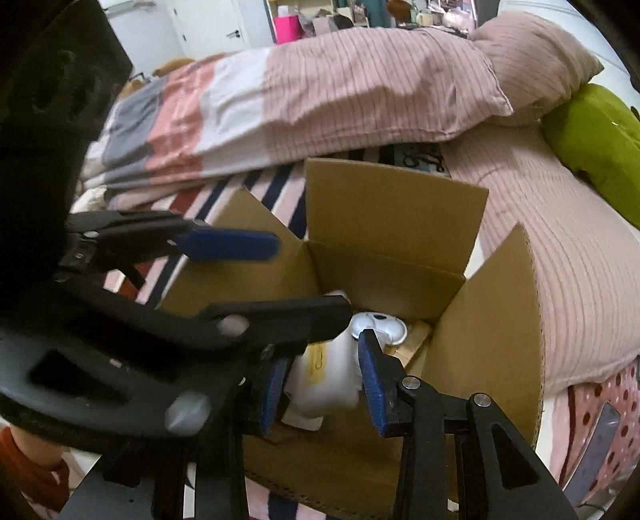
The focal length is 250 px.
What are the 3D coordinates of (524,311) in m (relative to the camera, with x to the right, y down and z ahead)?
(0.094, 0.018, 0.082)

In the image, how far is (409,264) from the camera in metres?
0.180

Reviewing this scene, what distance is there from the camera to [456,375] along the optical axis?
132 mm

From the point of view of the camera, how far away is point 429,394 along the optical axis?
0.070m

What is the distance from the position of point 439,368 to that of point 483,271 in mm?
87

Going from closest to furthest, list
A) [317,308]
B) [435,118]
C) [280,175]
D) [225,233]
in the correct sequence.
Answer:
[317,308]
[225,233]
[435,118]
[280,175]

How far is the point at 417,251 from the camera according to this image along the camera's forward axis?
6.75 inches

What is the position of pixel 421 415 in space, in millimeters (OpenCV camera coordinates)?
(31, 43, 61)

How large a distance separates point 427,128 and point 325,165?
29.0 cm

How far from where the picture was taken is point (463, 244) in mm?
150

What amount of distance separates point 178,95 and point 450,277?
0.703 m

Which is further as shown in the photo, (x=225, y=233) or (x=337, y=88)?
(x=337, y=88)

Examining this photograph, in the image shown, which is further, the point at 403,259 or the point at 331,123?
the point at 331,123

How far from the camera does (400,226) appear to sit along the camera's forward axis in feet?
0.544

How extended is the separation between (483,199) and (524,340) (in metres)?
0.093

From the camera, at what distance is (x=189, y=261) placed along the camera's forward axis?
5.25 inches

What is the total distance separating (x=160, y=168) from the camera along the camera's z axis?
448 millimetres

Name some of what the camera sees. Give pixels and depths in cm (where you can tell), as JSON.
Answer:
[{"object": "round white case", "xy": [380, 326]}, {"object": "yellow label", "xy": [319, 360]}, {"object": "open cardboard box", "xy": [396, 224], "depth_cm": 16.6}]
